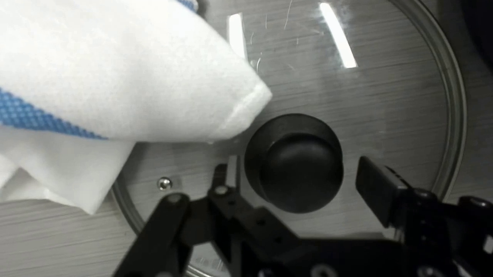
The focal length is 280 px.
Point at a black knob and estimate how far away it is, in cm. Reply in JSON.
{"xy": [293, 154], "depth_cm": 13.4}
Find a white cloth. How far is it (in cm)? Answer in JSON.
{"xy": [124, 74], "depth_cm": 10.3}
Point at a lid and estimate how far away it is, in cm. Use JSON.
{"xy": [351, 59], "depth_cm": 18.6}
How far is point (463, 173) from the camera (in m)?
0.210
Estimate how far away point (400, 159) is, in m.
0.206
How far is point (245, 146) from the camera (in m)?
0.200
